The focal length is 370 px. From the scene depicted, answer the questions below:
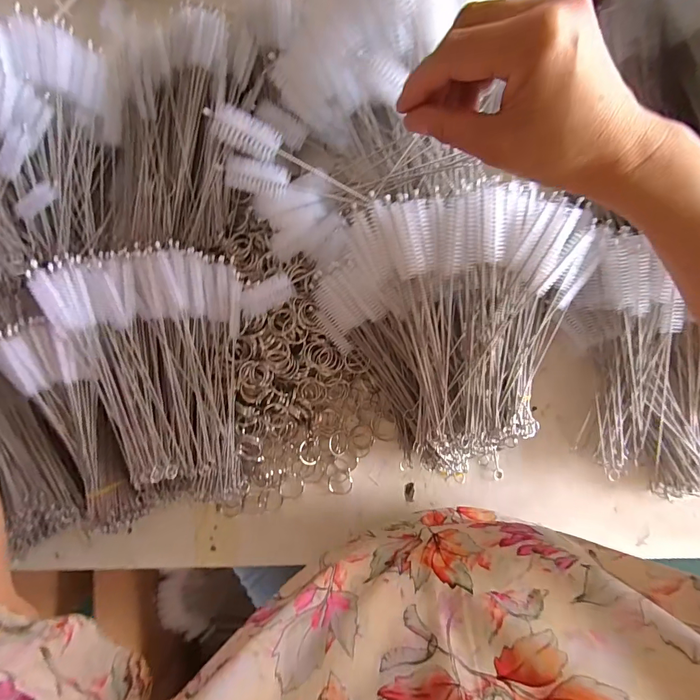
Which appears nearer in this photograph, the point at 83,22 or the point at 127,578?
the point at 83,22

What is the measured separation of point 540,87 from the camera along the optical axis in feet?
0.547

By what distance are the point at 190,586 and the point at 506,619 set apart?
2.783 ft

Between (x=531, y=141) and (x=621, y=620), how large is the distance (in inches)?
9.28

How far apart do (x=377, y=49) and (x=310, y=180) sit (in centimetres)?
10.7

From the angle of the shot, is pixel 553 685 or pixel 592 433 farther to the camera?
pixel 592 433

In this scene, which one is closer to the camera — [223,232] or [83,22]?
[223,232]

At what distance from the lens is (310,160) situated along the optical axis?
37.1cm

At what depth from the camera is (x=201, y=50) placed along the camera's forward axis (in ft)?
1.089

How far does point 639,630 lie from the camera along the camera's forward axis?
16.9 centimetres

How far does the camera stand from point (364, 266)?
0.942 ft

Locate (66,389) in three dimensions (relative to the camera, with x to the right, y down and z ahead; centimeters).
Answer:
(-25.5, 3.5, 33.4)

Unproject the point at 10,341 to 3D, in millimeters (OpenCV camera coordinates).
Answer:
(-289, -7, 317)

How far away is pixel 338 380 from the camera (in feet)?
1.199

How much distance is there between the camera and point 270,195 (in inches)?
12.20

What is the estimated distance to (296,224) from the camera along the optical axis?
319 mm

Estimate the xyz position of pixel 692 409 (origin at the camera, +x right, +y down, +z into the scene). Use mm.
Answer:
(305, 53, 332)

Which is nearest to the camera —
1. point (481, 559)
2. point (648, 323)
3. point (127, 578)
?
point (481, 559)

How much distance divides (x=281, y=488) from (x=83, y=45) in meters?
0.458

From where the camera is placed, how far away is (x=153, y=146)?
36.3 cm

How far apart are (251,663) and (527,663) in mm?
138

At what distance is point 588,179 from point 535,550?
21.1 cm

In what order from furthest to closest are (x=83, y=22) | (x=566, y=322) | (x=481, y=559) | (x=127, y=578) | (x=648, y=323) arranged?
(x=127, y=578), (x=83, y=22), (x=566, y=322), (x=648, y=323), (x=481, y=559)
